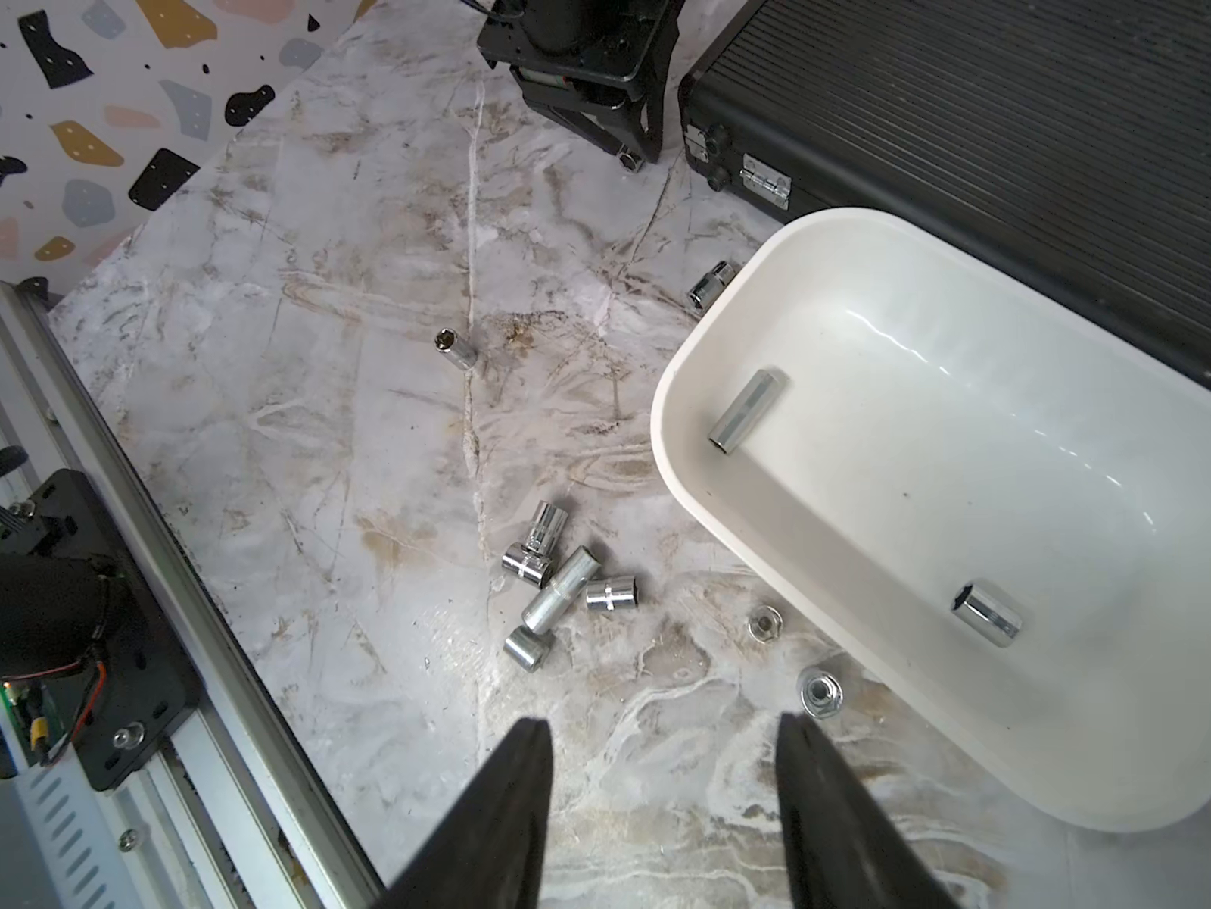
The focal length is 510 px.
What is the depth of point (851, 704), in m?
0.251
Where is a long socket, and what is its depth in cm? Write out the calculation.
Pixel: (746, 412)
Opposite edges: (717, 446), (778, 371)
Apparent span = sqrt((778 - 717)^2 + (446 - 371)^2) = 97 px
Real span ≈ 5.4 cm
Depth = focal length * real span / apparent span = 510 * 5.4 / 97 = 28.4 cm
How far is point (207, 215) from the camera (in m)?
0.408
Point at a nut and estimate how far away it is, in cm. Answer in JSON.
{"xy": [818, 691], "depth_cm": 24.5}
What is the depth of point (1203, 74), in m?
0.241
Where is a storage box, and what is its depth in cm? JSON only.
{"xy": [971, 473], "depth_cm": 26.6}
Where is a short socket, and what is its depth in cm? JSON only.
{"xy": [988, 613], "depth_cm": 23.6}
